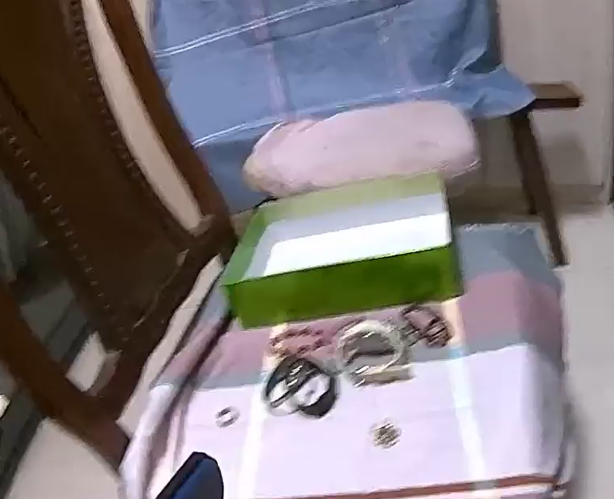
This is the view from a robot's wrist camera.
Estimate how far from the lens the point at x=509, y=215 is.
The point at x=509, y=215 sits about 56.4 inches away.
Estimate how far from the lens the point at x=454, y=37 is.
The point at x=454, y=37 sits about 46.0 inches away.
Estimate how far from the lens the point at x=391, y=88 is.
The point at x=391, y=88 sits about 50.1 inches away.
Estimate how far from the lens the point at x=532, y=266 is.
The point at x=532, y=266 sits about 20.9 inches away.
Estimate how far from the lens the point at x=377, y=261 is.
The point at x=377, y=261 sits about 20.5 inches away.
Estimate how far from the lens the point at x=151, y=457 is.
The point at x=151, y=457 sits about 16.4 inches away.
